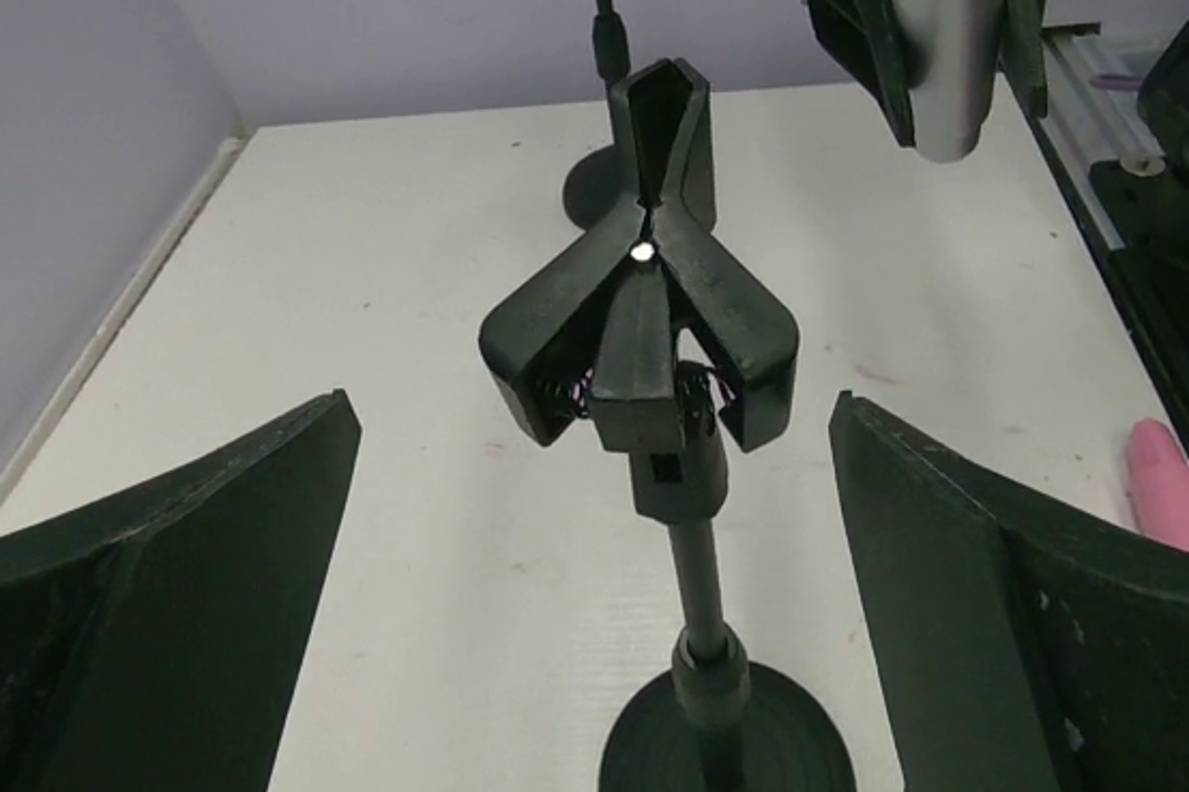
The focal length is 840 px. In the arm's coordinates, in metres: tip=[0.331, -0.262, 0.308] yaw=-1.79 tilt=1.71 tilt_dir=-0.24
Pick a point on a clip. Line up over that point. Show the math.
Clip: at (642, 327)
Going straight down, the gripper lands at: (589, 420)
Gap right in the image: about 0.013 m
Gap up in the image: about 0.002 m
Image right, in the arm's axes = (cos(yaw), sin(yaw)) = (cos(-1.79), sin(-1.79)) = (-0.217, -0.976)
Image up, in the arm's axes = (-sin(yaw), cos(yaw)) = (0.976, -0.217)
Move = gap right * image right + gap up * image up = 0.013 * (-0.217, -0.976) + 0.002 * (0.976, -0.217) = (-0.001, -0.013) m
Goal = tip + move = (0.331, -0.262) + (-0.001, -0.013) = (0.330, -0.275) m
Distance to move = sqrt((-0.001)^2 + (-0.013)^2) = 0.013 m
Lined up before the move (within 0.02 m)? 0.013 < 0.02, so yes
